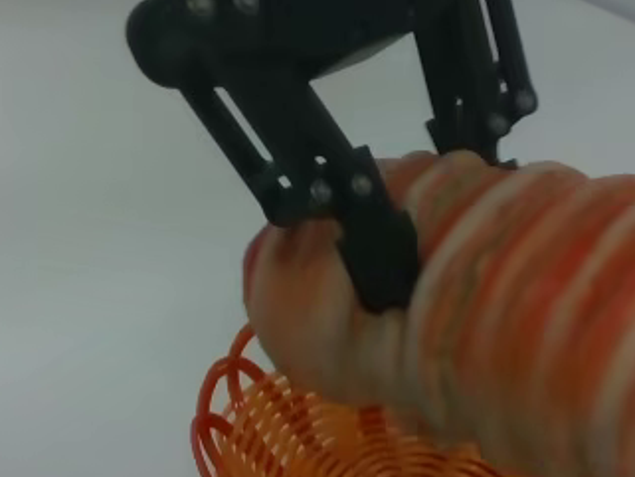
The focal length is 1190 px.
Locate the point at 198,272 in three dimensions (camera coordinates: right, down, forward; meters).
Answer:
(-0.045, 0.013, 0.457)

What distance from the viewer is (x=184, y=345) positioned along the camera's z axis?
0.410 m

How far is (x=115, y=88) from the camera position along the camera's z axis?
641mm

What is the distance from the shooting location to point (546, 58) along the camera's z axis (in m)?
0.667

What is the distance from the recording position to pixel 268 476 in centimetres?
30.7

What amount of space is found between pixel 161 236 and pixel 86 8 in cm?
32.9

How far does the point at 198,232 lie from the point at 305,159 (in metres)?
0.274

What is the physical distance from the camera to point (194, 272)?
0.457 m

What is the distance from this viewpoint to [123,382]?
391 millimetres

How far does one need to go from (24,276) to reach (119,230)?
49 mm

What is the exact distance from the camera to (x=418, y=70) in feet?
2.148

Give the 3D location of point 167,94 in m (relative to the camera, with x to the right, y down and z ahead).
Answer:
(-0.078, -0.075, 0.629)

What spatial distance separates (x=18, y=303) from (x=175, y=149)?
149mm

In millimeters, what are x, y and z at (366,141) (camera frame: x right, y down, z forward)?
(23, -46, 569)

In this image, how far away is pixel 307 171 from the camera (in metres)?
0.219

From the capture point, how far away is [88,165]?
21.67 inches
